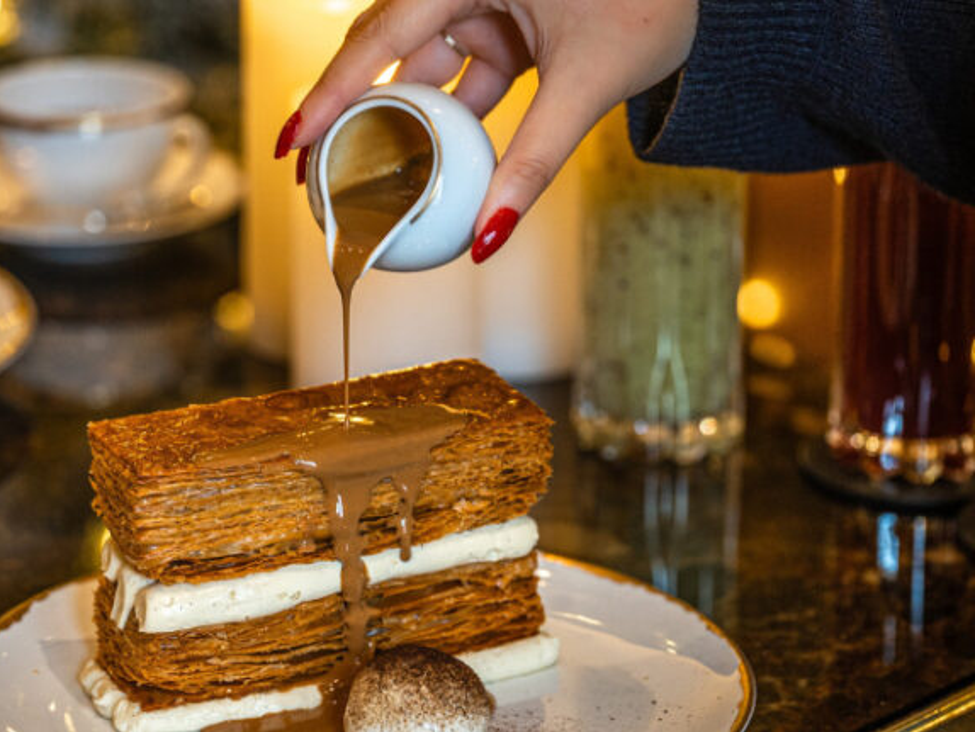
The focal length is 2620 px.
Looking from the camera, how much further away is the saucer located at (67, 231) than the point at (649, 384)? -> Approximately 187 mm.
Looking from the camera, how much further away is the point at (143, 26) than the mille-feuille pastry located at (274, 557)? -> Approximately 582 mm.
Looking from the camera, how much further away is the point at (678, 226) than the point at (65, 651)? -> Approximately 134 mm.
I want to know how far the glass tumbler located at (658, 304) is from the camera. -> Roughly 915 mm from the viewpoint.
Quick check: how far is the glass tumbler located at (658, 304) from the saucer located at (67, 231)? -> Somewhere around 306 mm.
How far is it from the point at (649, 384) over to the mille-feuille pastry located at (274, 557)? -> 232 mm
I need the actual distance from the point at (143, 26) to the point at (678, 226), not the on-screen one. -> It comes to 492 mm.
